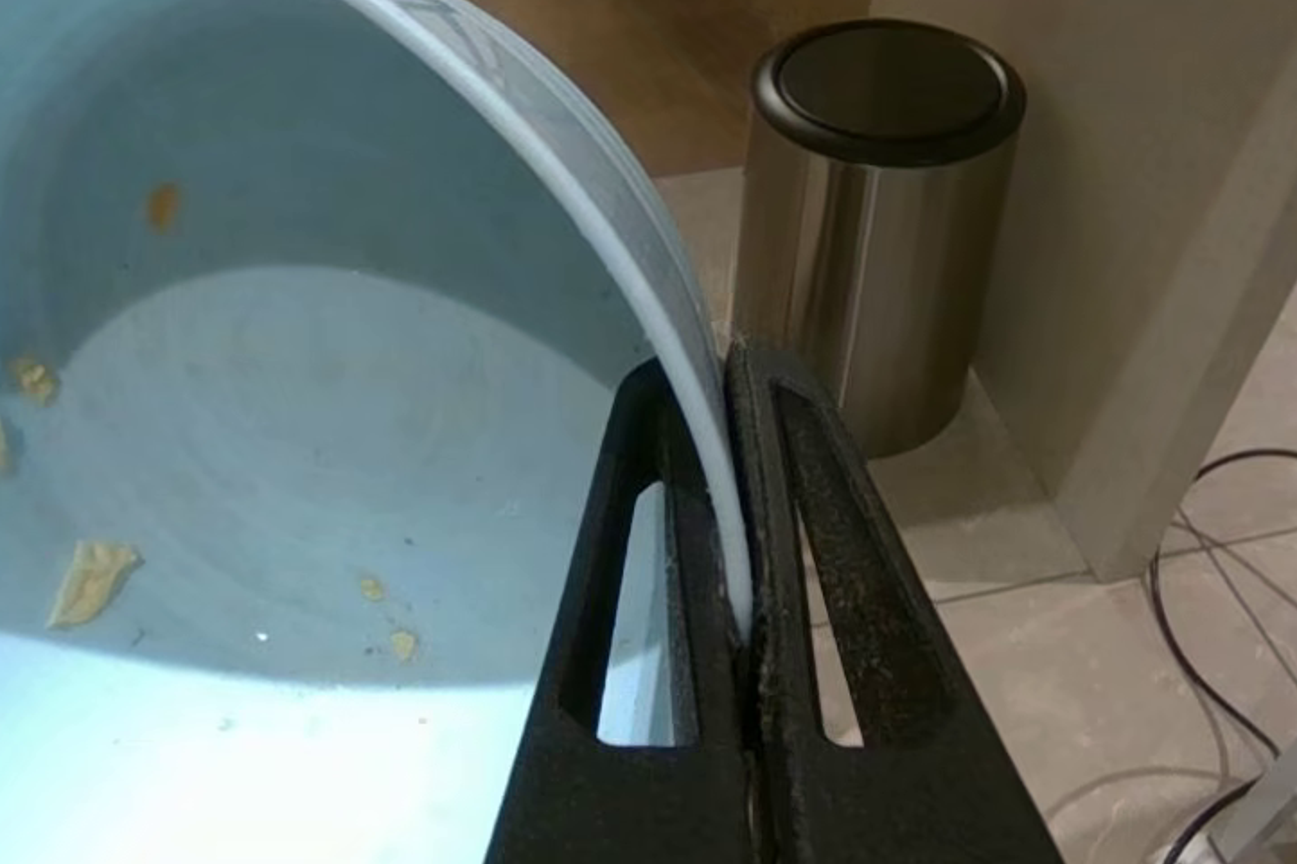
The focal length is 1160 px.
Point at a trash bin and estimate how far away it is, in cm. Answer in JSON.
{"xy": [886, 96], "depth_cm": 85.8}
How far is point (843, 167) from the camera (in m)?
0.801
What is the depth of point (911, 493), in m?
0.976
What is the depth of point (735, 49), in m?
1.533
